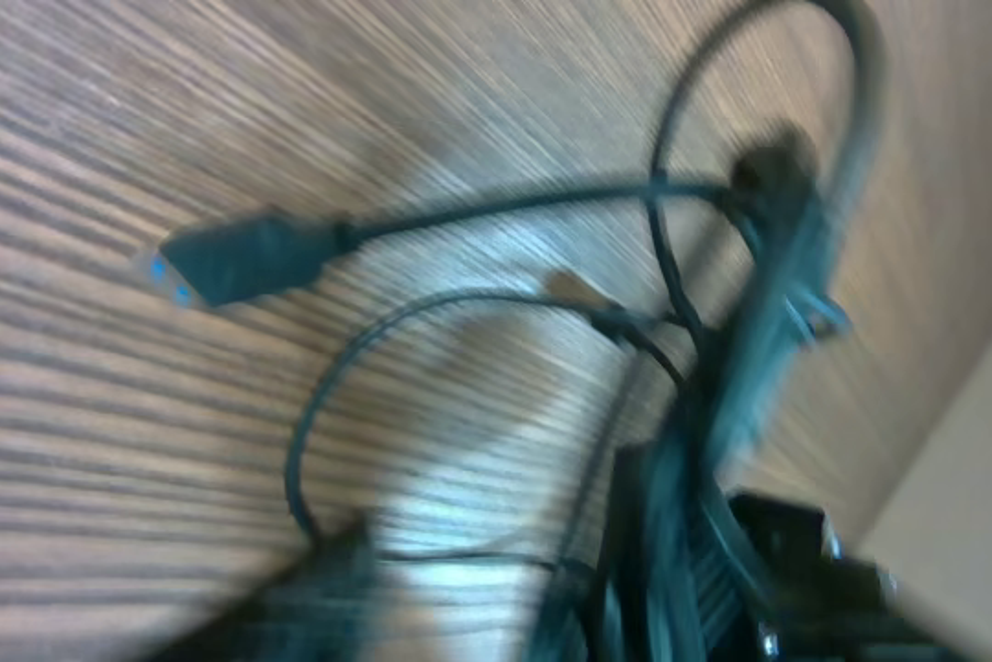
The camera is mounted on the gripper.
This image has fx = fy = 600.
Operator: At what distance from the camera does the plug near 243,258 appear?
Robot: I'd estimate 6.2 inches.
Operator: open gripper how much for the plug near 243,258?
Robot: I'd put it at 0.8 inches.
